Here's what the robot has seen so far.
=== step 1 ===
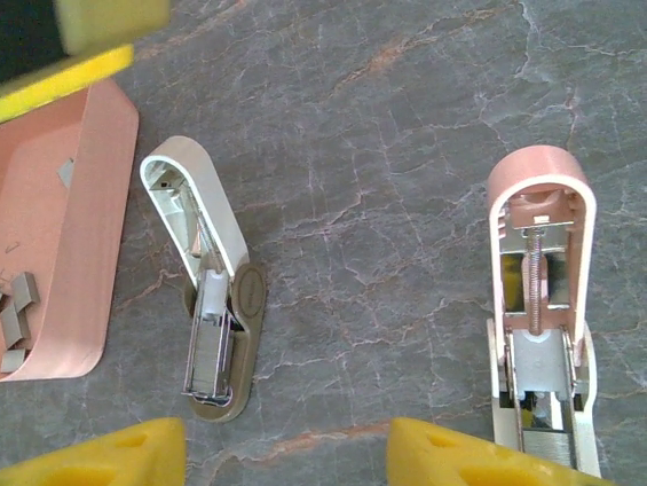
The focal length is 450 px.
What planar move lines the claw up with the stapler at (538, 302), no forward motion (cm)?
7.2 centimeters right, 0.9 centimeters up
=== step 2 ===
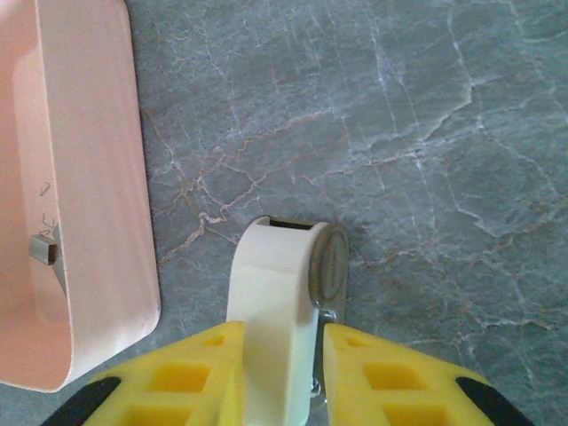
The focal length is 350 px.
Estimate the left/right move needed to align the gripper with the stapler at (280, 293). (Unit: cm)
0.2 centimeters left
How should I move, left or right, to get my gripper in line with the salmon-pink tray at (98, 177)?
left
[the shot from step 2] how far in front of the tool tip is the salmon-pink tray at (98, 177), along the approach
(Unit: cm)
5.7 centimeters
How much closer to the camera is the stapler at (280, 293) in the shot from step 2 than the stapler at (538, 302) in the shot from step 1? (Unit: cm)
3.8 centimeters
